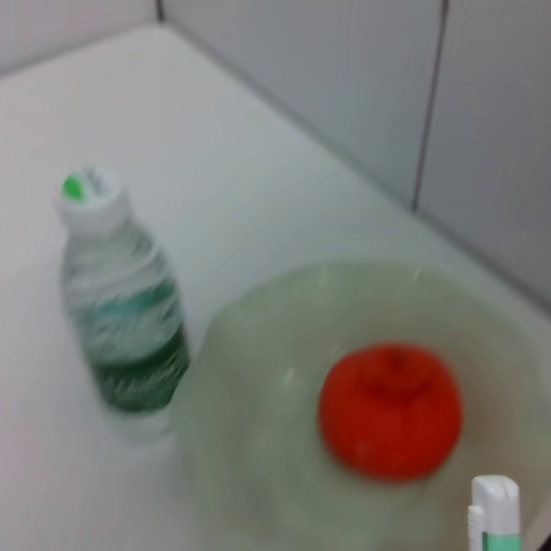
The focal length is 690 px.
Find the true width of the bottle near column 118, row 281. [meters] About 0.058 meters across.
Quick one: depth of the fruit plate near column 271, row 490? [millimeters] Close to 416 millimeters.
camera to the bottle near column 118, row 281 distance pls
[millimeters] Around 354 millimeters.
